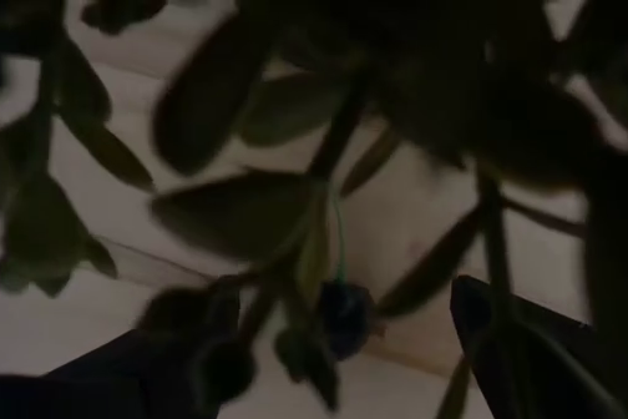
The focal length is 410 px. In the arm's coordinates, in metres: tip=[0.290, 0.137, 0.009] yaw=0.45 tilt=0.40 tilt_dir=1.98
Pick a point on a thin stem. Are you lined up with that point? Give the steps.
Thin stem: pixel (350, 112)
Spot straight below the gripper: (343, 293)
Error right in the picture ≈ 0.004 m
Error up in the picture ≈ 0.058 m
Picture right, in the arm's axes = (cos(yaw), sin(yaw)) = (cos(0.45), sin(0.45)) = (0.900, 0.435)
Picture up, in the arm's axes = (-sin(yaw), cos(yaw)) = (-0.435, 0.900)
Move = error right * picture right + error up * picture up = 0.004 * (0.900, 0.435) + 0.058 * (-0.435, 0.900) = (-0.022, 0.054) m
Goal = tip + move = (0.290, 0.137) + (-0.022, 0.054) = (0.268, 0.191) m
Length of the move = sqrt((-0.022)^2 + 0.054^2) = 0.058 m
Lined up (within 0.02 m)? 0.058 >= 0.02, so no
